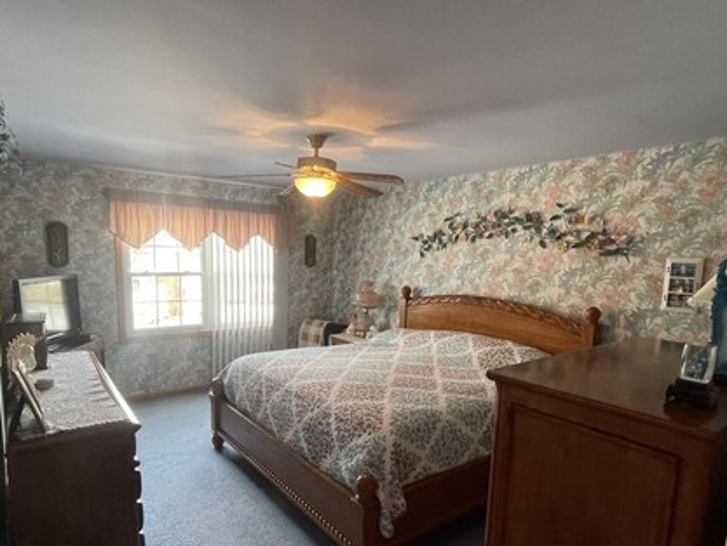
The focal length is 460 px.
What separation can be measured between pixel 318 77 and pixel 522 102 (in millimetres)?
988

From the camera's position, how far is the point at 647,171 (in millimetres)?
3154

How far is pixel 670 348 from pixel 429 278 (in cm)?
310

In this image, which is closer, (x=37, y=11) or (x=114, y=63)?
(x=37, y=11)

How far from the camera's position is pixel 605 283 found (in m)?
3.32

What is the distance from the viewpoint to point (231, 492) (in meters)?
2.81

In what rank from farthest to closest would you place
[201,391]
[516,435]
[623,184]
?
[201,391], [623,184], [516,435]

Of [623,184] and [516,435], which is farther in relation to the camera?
[623,184]

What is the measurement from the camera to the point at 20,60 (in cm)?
195

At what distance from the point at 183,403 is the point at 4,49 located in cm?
338

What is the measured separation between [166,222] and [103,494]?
318 centimetres

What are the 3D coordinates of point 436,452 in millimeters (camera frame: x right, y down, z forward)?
(380, 940, 2313)

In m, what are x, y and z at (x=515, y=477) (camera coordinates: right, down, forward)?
(0.37, 0.50, 1.09)

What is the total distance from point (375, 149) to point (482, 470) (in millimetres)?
2178

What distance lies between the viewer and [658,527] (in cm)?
85

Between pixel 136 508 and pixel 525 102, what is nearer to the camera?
pixel 136 508

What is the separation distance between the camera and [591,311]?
325 cm

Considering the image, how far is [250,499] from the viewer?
274 centimetres

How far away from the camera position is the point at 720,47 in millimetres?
1745

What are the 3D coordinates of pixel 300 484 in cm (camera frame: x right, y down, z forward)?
(-35, 119, 248)

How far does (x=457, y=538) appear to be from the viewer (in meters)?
2.41

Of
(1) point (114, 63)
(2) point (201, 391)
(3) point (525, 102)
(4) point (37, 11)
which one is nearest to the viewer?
(4) point (37, 11)

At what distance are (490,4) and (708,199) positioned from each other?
2231 mm
